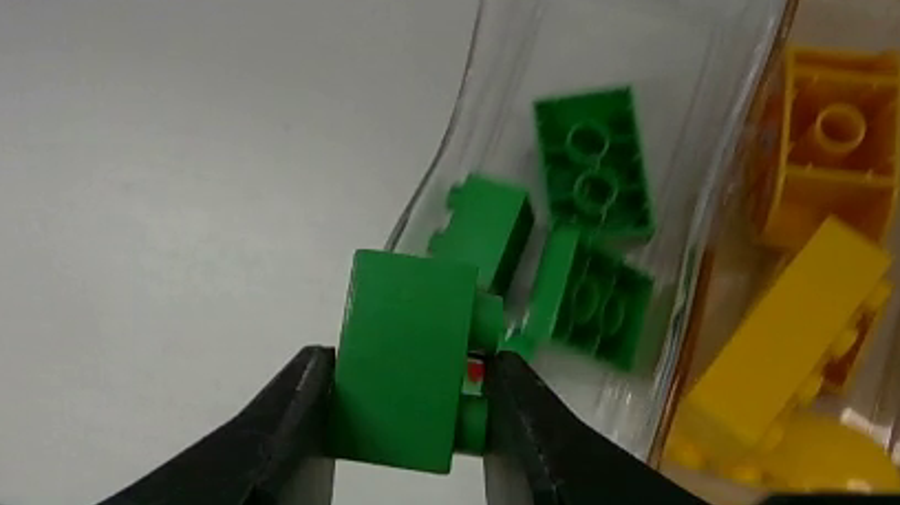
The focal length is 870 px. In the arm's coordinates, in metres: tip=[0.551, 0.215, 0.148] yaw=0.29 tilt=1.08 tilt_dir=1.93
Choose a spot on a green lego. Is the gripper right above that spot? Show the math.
Green lego: at (587, 133)
Where the gripper would land: (407, 367)
Error right in the image ≈ 0.041 m
Error up in the image ≈ 0.083 m
Image right, in the arm's axes = (cos(yaw), sin(yaw)) = (cos(0.29), sin(0.29)) = (0.958, 0.286)
Image up, in the arm's axes = (-sin(yaw), cos(yaw)) = (-0.286, 0.958)
Move = error right × image right + error up × image up = 0.041 × (0.958, 0.286) + 0.083 × (-0.286, 0.958) = (0.016, 0.091) m
New position = tip + move = (0.551, 0.215) + (0.016, 0.091) = (0.567, 0.306) m
Distance to move = √(0.016² + 0.091²) = 0.092 m
Lined up (within 0.02 m)? 0.092 ≥ 0.02, so no
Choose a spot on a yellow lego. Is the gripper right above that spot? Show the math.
Yellow lego: at (823, 162)
Where the gripper would land: (407, 367)
Error right in the image ≈ 0.106 m
Error up in the image ≈ 0.064 m
Image right, in the arm's axes = (cos(yaw), sin(yaw)) = (cos(0.29), sin(0.29)) = (0.958, 0.286)
Image up, in the arm's axes = (-sin(yaw), cos(yaw)) = (-0.286, 0.958)
Move = error right × image right + error up × image up = 0.106 × (0.958, 0.286) + 0.064 × (-0.286, 0.958) = (0.083, 0.092) m
New position = tip + move = (0.551, 0.215) + (0.083, 0.092) = (0.634, 0.307) m
Distance to move = √(0.083² + 0.092²) = 0.124 m
Lined up (within 0.02 m)? 0.124 ≥ 0.02, so no
